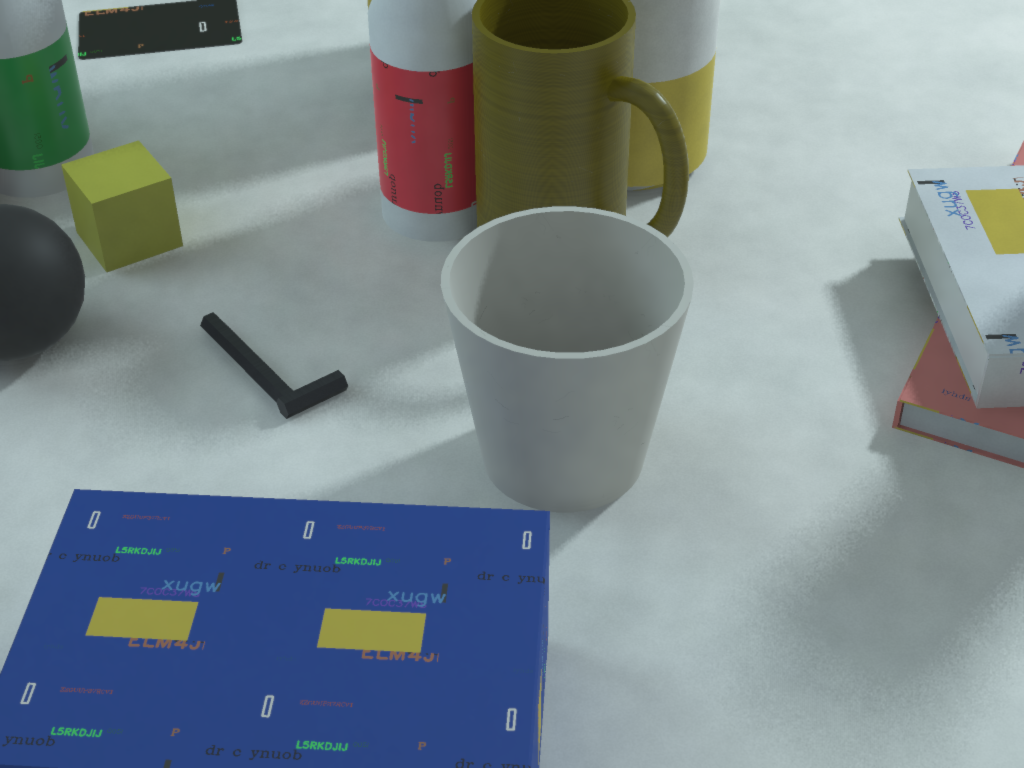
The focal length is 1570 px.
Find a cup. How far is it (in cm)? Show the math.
Pixel: (565, 304)
Edges: (549, 207), (618, 496)
Apparent span = √((618 − 549)² + (496 − 207)²) = 297 px
True span ≈ 10.8 cm
Distance = focal length × true span ÷ apparent span = 1570 × 10.8 ÷ 297 = 57.1 cm
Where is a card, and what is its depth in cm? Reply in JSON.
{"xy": [158, 28], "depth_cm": 84.8}
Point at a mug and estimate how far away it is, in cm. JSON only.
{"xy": [564, 109], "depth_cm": 61.2}
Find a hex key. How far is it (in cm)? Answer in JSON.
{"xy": [268, 377], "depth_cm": 61.6}
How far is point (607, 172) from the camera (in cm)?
64.1
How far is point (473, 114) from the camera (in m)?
0.664
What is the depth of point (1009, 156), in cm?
74.8
